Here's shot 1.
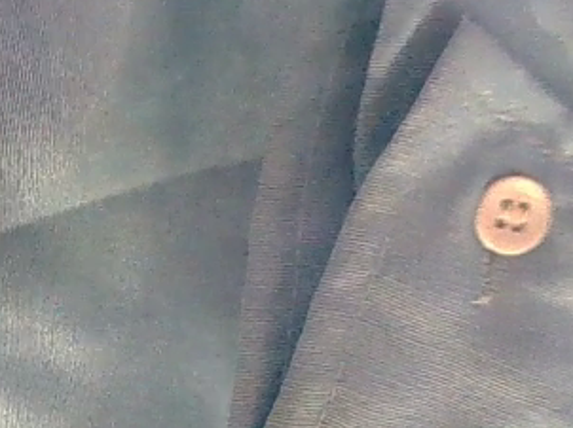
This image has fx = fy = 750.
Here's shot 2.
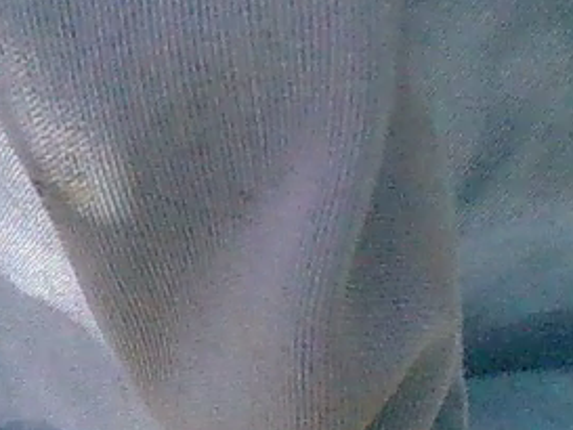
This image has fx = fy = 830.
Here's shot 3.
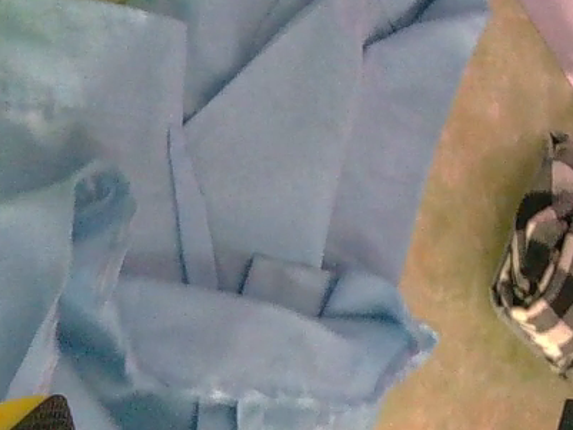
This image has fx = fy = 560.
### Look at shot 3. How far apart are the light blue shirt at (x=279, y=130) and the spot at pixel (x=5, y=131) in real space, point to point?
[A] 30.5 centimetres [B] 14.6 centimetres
B

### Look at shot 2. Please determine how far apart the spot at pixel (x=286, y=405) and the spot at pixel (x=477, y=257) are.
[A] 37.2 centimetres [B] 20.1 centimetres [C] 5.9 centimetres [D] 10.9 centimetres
D

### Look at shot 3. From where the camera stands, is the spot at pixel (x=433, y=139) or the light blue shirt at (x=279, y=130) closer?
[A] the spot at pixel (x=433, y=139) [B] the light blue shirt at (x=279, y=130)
B

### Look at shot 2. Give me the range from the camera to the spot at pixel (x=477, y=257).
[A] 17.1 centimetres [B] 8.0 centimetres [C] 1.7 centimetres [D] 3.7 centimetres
A

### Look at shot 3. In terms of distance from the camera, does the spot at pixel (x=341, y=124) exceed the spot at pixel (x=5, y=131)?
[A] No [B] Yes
B

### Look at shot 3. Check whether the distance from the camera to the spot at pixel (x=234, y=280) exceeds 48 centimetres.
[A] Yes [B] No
B

